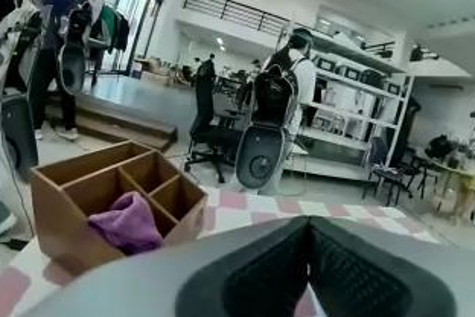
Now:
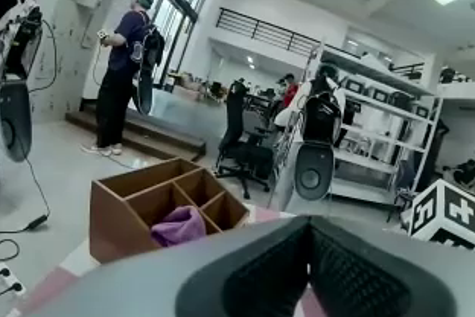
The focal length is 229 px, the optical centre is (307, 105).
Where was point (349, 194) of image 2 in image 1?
[324, 172]
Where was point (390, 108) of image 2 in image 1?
[362, 86]
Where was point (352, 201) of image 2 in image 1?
[327, 179]
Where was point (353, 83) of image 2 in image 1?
[325, 61]
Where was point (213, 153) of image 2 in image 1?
[185, 138]
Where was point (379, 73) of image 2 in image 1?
[351, 52]
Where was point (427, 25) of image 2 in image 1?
[398, 2]
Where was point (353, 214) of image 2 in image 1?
[329, 191]
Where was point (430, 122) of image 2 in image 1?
[401, 99]
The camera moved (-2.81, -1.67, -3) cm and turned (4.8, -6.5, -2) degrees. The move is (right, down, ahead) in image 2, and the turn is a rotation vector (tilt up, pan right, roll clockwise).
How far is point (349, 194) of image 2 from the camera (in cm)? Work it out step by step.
Match in image 1: (324, 172)
Lens distortion: small
Without the rotation = (324, 172) rotated by (-4.8, 6.5, 2) degrees = (349, 196)
Parallax in y = 196 - 194 = 2 px, too small to triangulate
Depth: about 296.4 cm
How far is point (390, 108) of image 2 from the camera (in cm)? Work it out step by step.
Match in image 1: (362, 86)
Lens distortion: small
Without the rotation = (362, 86) rotated by (-4.8, 6.5, 2) degrees = (390, 107)
Parallax in y = 107 - 108 = -1 px, too small to triangulate
Depth: about 305.2 cm
